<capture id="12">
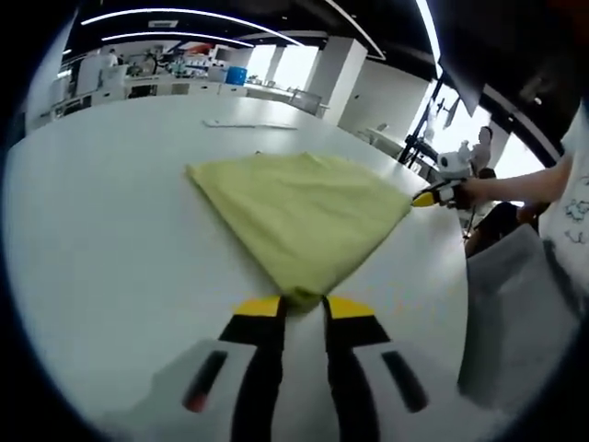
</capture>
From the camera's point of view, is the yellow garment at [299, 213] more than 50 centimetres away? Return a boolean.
False

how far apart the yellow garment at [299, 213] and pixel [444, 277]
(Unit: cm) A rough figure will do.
23

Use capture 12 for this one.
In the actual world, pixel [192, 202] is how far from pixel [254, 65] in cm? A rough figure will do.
744

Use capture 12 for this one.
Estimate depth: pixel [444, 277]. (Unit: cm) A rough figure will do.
22

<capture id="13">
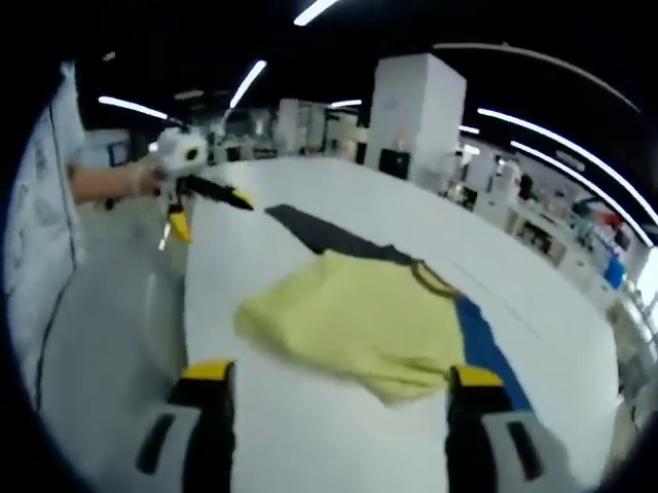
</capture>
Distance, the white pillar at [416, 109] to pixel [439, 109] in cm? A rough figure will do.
40

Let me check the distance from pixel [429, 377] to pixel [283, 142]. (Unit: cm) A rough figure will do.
642

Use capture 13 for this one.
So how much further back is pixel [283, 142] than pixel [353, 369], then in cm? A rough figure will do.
501

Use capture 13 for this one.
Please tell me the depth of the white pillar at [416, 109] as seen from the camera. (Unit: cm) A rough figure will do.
212

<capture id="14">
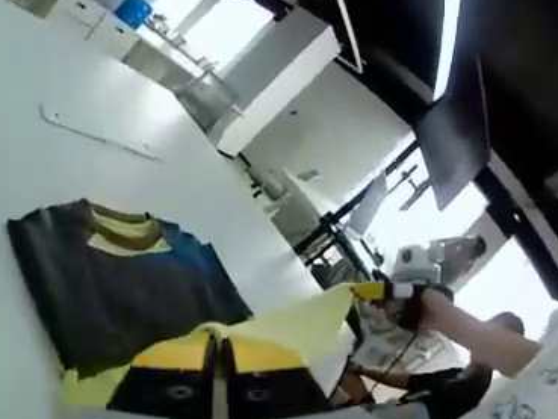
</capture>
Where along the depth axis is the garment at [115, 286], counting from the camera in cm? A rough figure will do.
30

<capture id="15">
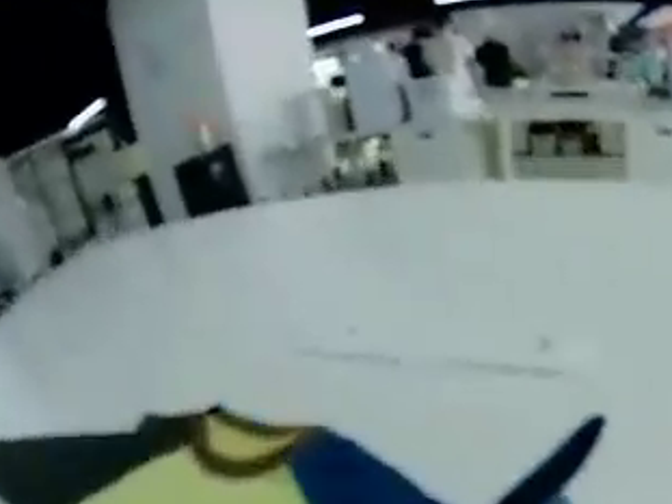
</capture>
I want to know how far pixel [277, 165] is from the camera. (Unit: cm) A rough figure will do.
301

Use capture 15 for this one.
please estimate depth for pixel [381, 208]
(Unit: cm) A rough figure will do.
90

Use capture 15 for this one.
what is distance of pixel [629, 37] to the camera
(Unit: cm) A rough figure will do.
466

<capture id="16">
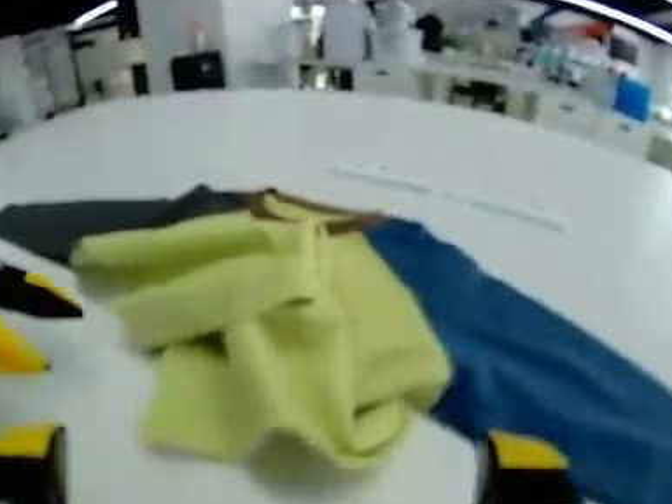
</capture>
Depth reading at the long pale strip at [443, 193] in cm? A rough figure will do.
42

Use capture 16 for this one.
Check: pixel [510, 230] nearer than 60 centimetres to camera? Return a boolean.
True

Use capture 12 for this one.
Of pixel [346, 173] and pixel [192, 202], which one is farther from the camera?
pixel [346, 173]

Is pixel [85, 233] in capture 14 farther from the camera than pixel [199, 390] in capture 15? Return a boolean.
False

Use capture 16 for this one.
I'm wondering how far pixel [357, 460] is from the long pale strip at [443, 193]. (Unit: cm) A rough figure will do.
34

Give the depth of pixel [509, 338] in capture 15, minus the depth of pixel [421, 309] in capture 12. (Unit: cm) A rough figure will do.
24

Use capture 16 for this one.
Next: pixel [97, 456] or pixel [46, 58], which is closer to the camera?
pixel [97, 456]

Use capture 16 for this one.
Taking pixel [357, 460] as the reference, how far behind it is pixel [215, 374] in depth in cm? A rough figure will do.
4

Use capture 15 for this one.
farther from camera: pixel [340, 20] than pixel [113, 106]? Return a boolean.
True

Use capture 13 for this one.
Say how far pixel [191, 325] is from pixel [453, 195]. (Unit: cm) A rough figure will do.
381

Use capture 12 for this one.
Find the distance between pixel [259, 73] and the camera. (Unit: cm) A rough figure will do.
519

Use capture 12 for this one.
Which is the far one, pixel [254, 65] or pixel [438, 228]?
pixel [254, 65]

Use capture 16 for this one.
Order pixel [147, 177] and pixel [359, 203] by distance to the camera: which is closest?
pixel [359, 203]

